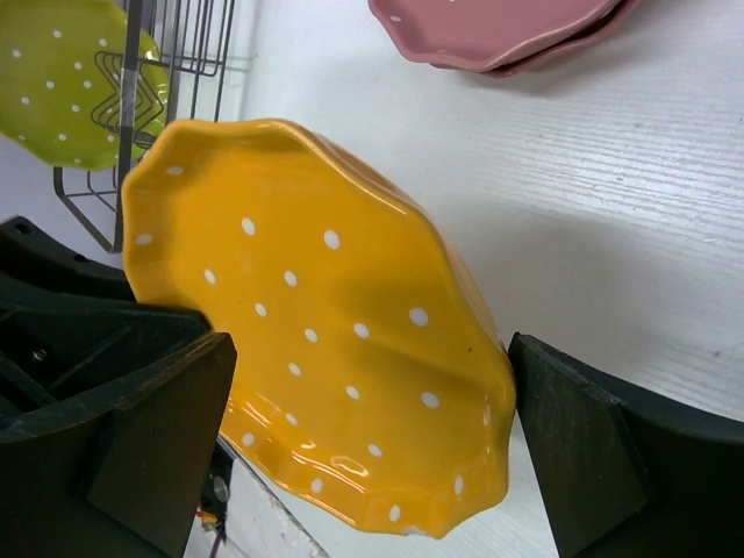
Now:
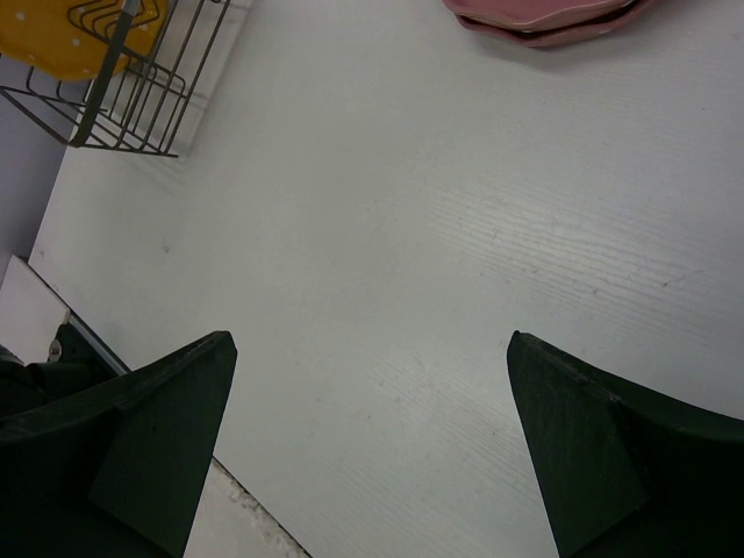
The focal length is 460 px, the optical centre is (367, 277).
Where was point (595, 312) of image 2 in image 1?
hidden
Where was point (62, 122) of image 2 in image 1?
hidden
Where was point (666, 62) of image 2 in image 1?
[682, 64]
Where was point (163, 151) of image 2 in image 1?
hidden
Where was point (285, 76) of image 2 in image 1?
hidden
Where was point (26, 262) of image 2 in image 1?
hidden
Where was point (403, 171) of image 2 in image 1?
hidden
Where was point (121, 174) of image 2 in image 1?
hidden
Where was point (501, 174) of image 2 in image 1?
[505, 226]
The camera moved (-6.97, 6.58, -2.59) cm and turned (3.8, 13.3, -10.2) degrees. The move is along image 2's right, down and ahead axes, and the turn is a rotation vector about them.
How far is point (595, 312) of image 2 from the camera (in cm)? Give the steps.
In image 1: hidden, so can't triangulate
Depth ≈ 26.6 cm
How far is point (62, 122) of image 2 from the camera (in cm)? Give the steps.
In image 1: hidden, so can't triangulate
Depth ≈ 63.8 cm
